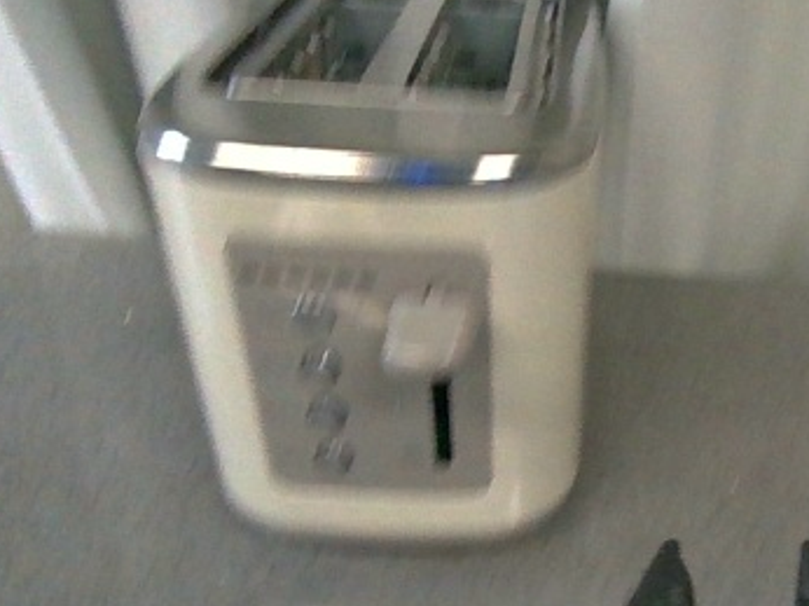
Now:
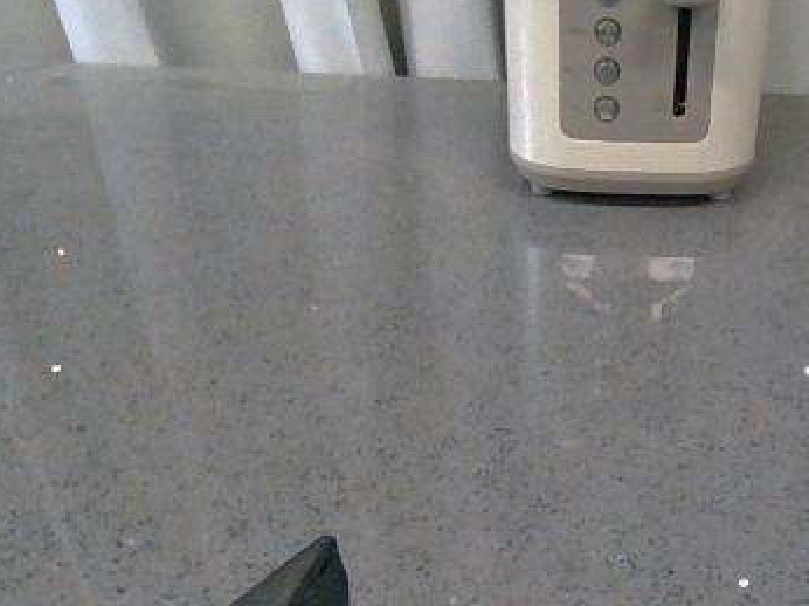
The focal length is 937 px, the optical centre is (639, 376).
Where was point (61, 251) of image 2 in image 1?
out of view
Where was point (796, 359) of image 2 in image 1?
out of view
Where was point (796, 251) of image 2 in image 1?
out of view
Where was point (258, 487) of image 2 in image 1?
out of view
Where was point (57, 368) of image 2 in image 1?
out of view
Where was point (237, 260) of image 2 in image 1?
out of view
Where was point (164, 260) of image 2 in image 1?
out of view
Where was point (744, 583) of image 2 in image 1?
out of view
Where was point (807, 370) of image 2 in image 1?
out of view
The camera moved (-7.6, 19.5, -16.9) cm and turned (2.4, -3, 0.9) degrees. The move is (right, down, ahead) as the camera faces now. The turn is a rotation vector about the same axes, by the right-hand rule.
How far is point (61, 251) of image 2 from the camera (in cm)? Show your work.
In image 1: out of view, so can't triangulate
Estimated depth ≈ 48.3 cm
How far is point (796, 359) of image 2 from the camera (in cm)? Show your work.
In image 1: out of view, so can't triangulate
Estimated depth ≈ 42.1 cm
